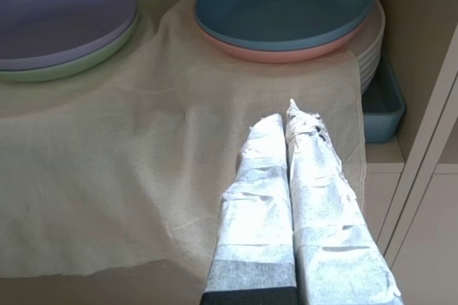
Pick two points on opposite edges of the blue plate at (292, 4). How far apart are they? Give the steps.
Physical size ≈ 19.0 cm
Edge pixels: (195, 11), (373, 0)
Size in pixels = √((373 − 195)² + (11 − 0)²) = 178 px
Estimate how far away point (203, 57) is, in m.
0.428
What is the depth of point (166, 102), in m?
0.416
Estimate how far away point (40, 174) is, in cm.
41.3
